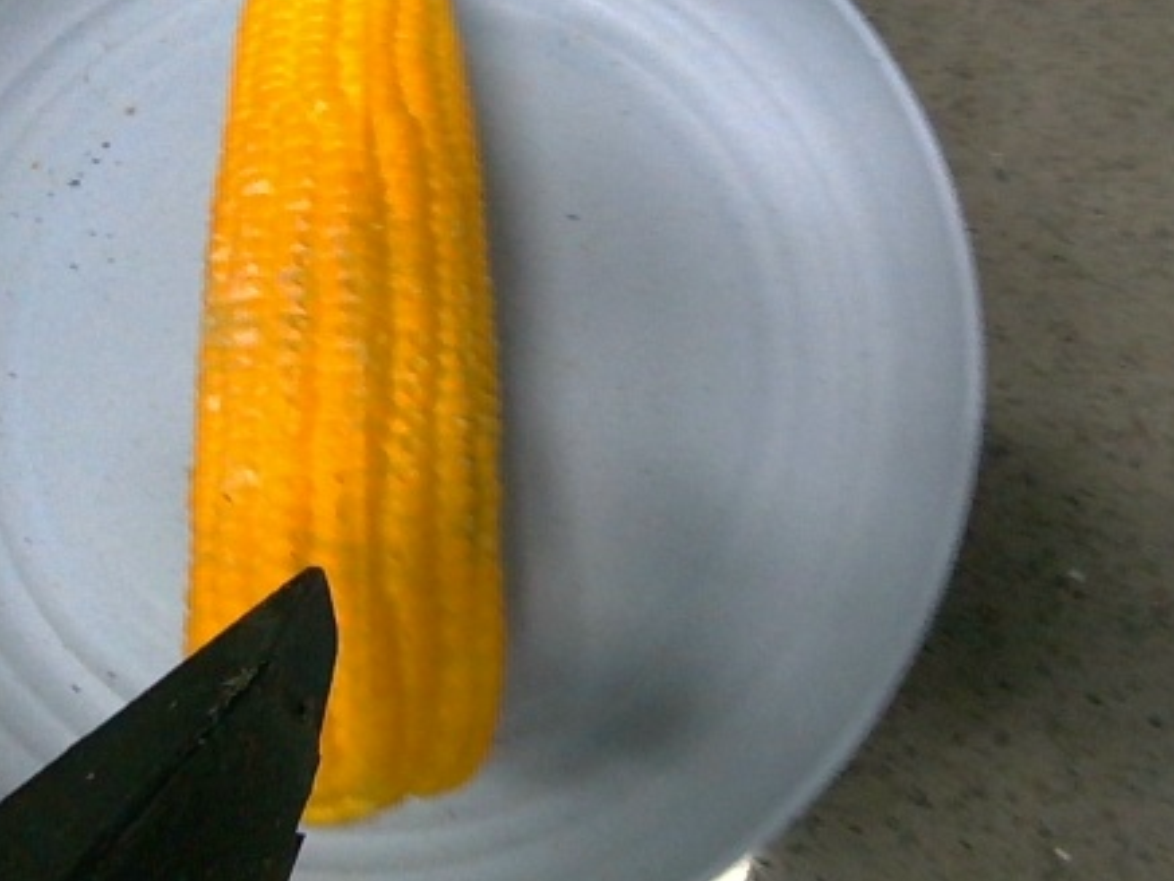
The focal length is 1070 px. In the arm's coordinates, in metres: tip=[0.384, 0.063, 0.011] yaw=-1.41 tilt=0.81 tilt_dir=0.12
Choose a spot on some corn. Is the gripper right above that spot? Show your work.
Corn: at (347, 409)
Spot straight below the gripper: (683, 632)
Gap right in the image ~ -0.054 m
Gap up in the image ~ 0.030 m
Image right, in the arm's axes = (cos(yaw), sin(yaw)) = (cos(-1.41), sin(-1.41)) = (0.160, -0.987)
Image up, in the arm's axes = (-sin(yaw), cos(yaw)) = (0.987, 0.160)
Move = gap right * image right + gap up * image up = -0.054 * (0.160, -0.987) + 0.030 * (0.987, 0.160) = (0.021, 0.058) m
Goal = tip + move = (0.384, 0.063) + (0.021, 0.058) = (0.405, 0.121) m
Distance to move = sqrt(0.021**2 + 0.058**2) = 0.062 m
Lined up (within 0.02 m)? 0.062 >= 0.02, so no
